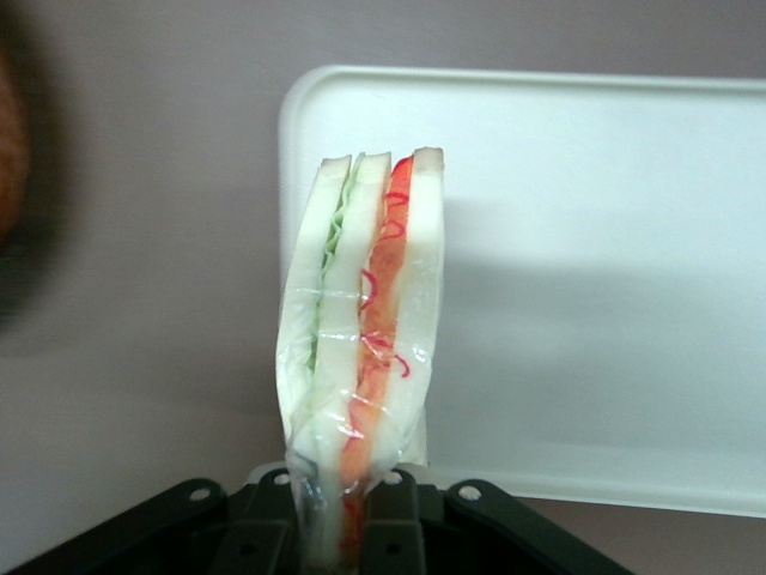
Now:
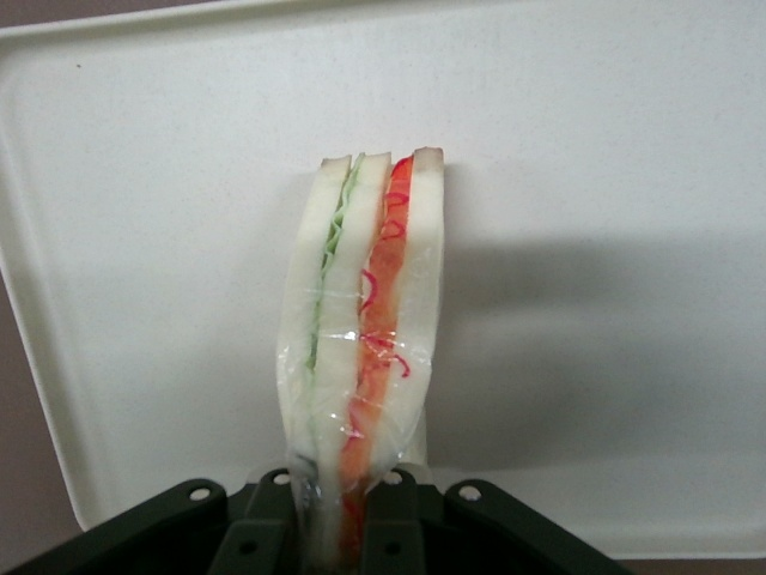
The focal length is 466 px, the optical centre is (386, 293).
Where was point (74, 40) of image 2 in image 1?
[382, 76]
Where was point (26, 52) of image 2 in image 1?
[343, 80]
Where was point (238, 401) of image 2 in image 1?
[436, 362]
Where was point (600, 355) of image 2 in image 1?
[718, 360]
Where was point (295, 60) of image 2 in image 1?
[546, 117]
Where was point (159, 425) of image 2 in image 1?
hidden
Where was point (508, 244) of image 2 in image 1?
[669, 271]
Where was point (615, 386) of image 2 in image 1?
[725, 384]
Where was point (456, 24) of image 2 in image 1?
[670, 111]
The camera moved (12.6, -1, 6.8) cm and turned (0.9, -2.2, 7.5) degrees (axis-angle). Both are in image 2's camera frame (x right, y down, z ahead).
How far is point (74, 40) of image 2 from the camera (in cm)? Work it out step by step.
Match in image 1: (382, 76)
Lens distortion: small
Without the rotation = (382, 76) rotated by (-0.9, 2.2, -7.5) degrees = (372, 86)
Disparity in x = 372 - 74 = 298 px
Pixels from centre = 372 - 386 = -14 px
Depth = (focal length * move right - pixels from centre * move ahead) / disparity = (466 * 12.6 - (-14) * 6.8) / 298 = (5871.6 - (-95.2)) / 298 = 5966.8 / 298 = 20.0 cm
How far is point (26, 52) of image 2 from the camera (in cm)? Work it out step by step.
Match in image 1: (343, 80)
Lens distortion: small
Without the rotation = (343, 80) rotated by (-0.9, 2.2, -7.5) degrees = (335, 96)
Disparity in x = 335 - 26 = 309 px
Pixels from centre = 335 - 386 = -51 px
Depth = (focal length * move right - pixels from centre * move ahead) / disparity = (466 * 12.6 - (-51) * 6.8) / 309 = (5871.6 - (-346.8)) / 309 = 6218.4 / 309 = 20.1 cm
